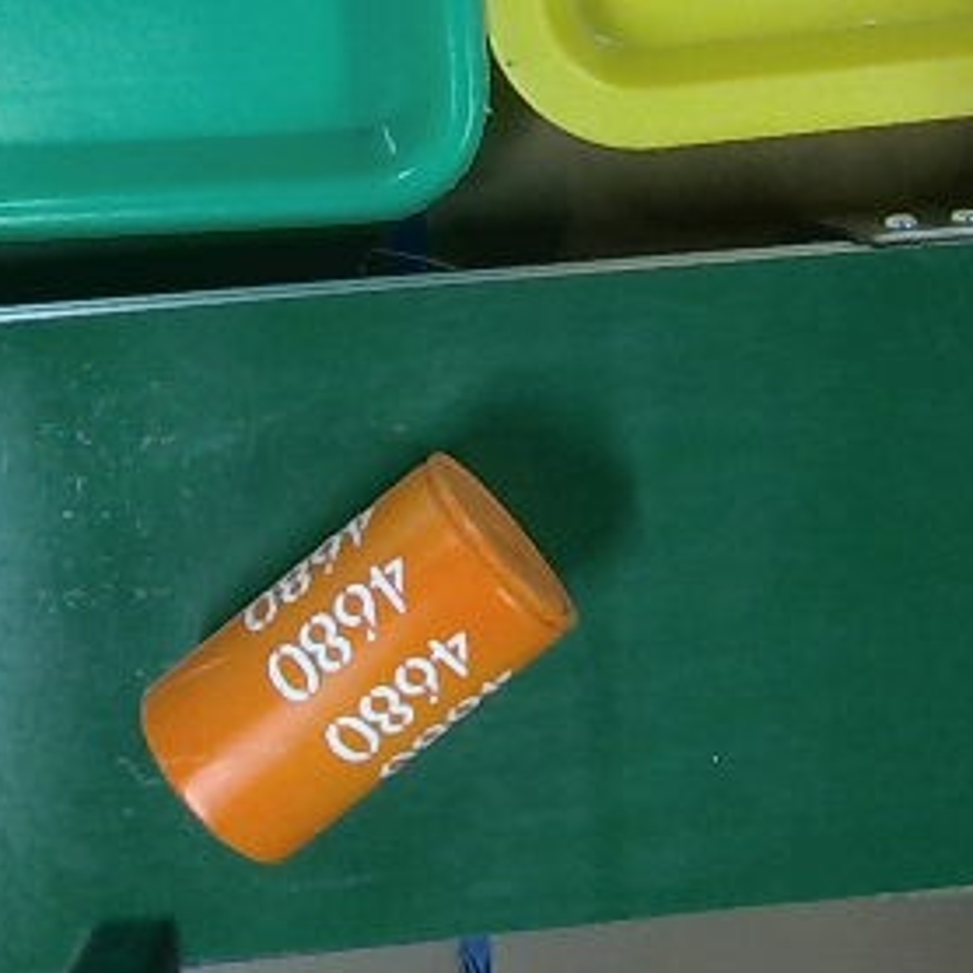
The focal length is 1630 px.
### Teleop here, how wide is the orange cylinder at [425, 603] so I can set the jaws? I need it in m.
0.045

